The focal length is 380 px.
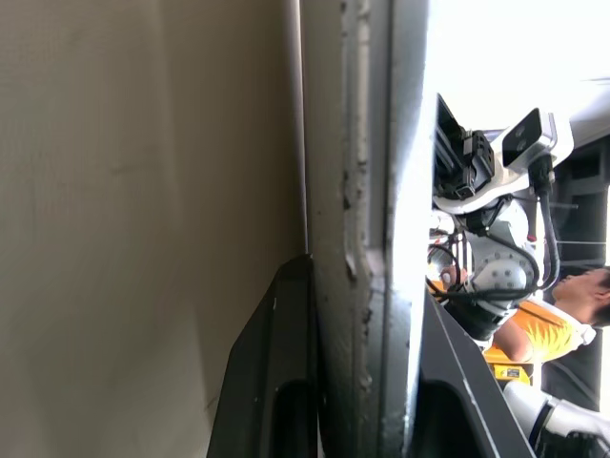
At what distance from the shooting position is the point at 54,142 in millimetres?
74

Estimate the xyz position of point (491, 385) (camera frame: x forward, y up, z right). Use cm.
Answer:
(6.4, -2.7, 3.2)

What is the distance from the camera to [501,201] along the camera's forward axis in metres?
0.300

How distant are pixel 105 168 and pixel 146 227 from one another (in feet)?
0.051

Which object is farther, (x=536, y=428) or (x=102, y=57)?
(x=536, y=428)

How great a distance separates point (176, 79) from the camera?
8.9cm

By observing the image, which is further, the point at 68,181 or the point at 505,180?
the point at 505,180

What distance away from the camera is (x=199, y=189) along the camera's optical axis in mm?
94

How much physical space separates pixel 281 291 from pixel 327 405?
22mm

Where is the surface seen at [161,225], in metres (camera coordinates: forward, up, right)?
(0.088, 0.001, -0.034)

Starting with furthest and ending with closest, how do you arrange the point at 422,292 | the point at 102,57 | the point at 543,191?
1. the point at 543,191
2. the point at 102,57
3. the point at 422,292

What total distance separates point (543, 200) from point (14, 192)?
0.300 m

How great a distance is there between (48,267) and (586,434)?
424mm

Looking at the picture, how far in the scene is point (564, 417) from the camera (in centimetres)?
34.6

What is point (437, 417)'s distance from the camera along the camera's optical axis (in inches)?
2.43

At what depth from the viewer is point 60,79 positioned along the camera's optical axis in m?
0.074

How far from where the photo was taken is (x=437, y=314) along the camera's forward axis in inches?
2.89

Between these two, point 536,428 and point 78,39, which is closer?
point 78,39

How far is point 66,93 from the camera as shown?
75 mm

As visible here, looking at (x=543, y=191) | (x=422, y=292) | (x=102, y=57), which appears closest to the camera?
(x=422, y=292)

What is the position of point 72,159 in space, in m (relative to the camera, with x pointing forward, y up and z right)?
(0.077, 0.014, -0.048)

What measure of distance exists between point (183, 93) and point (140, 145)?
16 millimetres

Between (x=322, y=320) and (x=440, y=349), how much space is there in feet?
0.073
